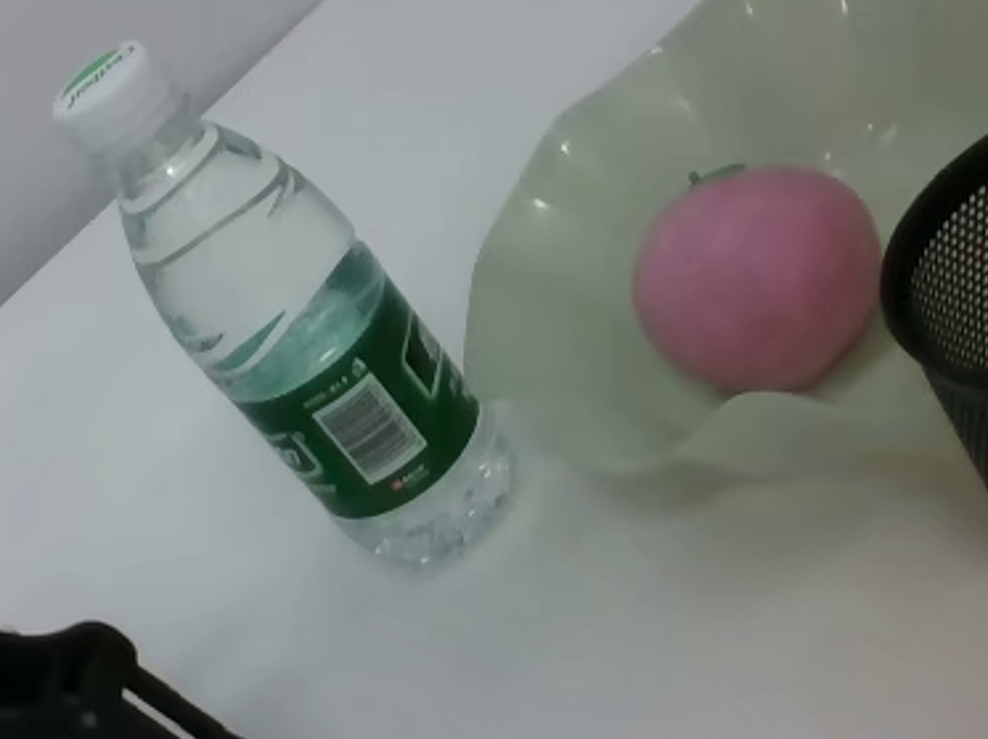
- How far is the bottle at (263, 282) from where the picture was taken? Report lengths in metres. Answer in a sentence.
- Looking through the camera, the bottle at (263, 282) is about 0.437 m away.
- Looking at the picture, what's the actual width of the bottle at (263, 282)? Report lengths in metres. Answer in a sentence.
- Measured across, the bottle at (263, 282) comes to 0.058 m.
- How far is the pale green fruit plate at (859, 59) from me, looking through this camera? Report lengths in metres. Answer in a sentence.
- The depth of the pale green fruit plate at (859, 59) is 0.502 m.
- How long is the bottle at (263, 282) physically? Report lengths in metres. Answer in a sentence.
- The span of the bottle at (263, 282) along its longest direction is 0.179 m.
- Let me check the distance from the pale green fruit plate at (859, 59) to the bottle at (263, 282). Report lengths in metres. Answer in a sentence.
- Taking depth into account, the pale green fruit plate at (859, 59) and the bottle at (263, 282) are 0.206 m apart.
